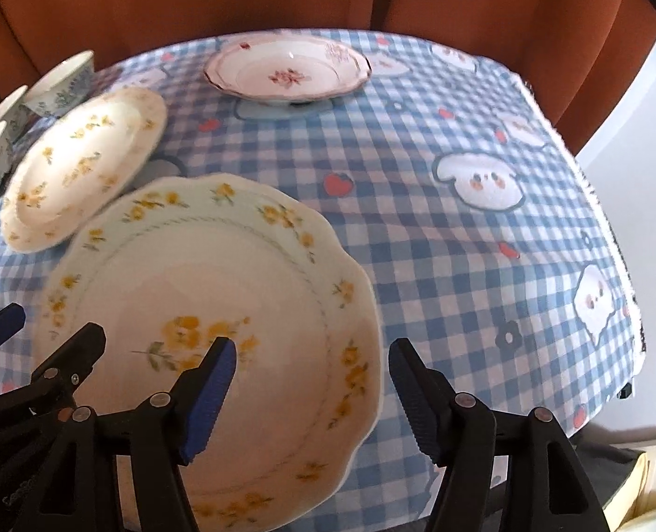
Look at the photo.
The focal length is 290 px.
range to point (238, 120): 24.6 cm
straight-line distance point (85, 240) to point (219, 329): 11.3 cm
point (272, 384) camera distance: 14.9 cm
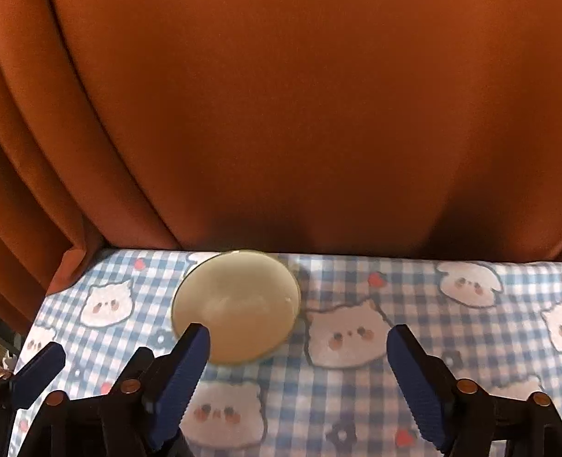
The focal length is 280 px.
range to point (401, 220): 31.8 cm
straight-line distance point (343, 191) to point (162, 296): 26.9 cm
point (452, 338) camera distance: 26.9 cm
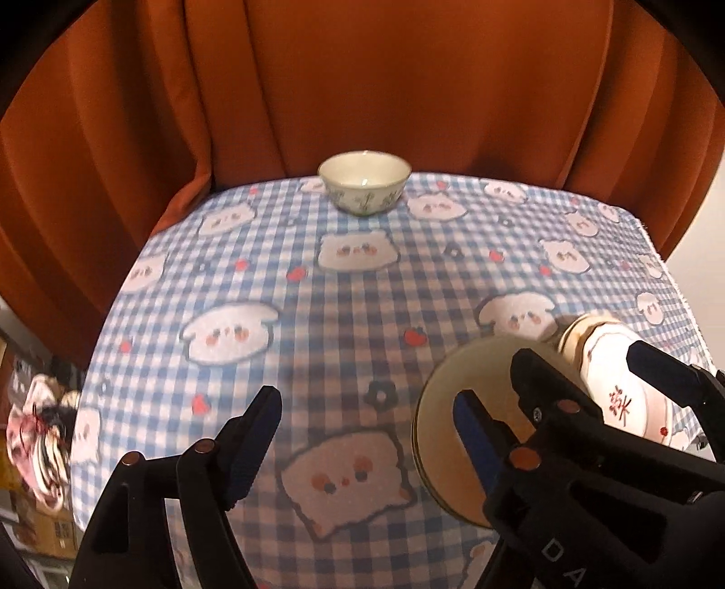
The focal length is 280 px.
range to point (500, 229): 39.1 cm
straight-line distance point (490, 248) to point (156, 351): 45.7 cm
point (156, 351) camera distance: 25.9 cm
